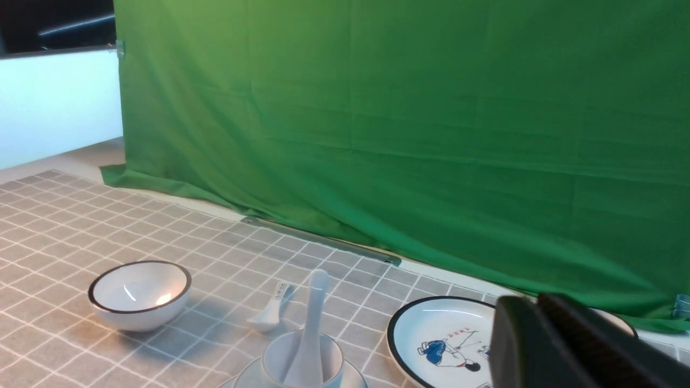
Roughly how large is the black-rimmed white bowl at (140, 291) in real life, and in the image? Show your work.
Actual size ≈ 11.0 cm
Edge pixels: (88, 296), (188, 296)
Apparent size = 188 - 88 = 100 px
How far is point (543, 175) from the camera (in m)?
0.671
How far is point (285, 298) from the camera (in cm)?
66.3
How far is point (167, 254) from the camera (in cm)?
75.0
